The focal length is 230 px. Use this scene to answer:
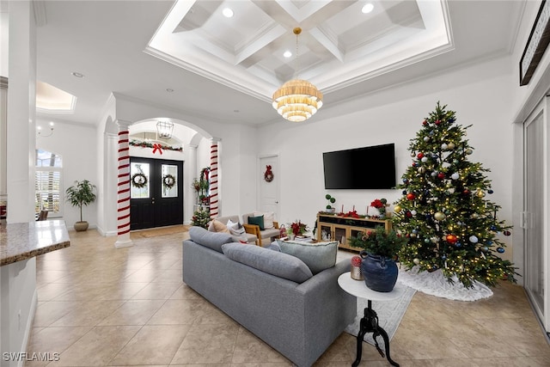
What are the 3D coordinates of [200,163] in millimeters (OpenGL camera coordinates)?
(-2629, 699, -8227)

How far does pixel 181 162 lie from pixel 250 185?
3.02 m

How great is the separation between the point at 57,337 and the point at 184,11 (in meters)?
3.71

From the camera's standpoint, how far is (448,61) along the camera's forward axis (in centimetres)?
352

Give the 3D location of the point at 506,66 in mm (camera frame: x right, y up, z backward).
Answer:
(3263, 1646, -3277)

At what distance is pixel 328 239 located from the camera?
16.0ft

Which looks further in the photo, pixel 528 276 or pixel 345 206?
pixel 345 206

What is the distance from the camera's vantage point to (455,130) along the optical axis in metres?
2.95

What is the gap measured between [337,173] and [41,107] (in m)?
7.59

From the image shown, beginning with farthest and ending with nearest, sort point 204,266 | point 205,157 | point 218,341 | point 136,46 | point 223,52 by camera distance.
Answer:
point 205,157, point 223,52, point 136,46, point 204,266, point 218,341

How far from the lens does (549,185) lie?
2.04 meters

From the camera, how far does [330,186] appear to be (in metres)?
5.09

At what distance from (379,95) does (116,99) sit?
5.20 meters

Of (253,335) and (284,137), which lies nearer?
(253,335)

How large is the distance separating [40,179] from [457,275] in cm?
942

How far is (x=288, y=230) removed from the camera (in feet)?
12.6

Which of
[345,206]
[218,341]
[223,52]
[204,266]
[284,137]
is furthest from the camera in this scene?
[284,137]

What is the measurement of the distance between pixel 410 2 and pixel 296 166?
3.67 m

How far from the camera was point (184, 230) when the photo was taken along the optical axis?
693 cm

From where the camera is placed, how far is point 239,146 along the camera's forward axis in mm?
6547

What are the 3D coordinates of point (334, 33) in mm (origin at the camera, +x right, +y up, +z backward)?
(917, 2295, -3570)

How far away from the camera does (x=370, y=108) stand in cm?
458

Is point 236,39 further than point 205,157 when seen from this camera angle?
No
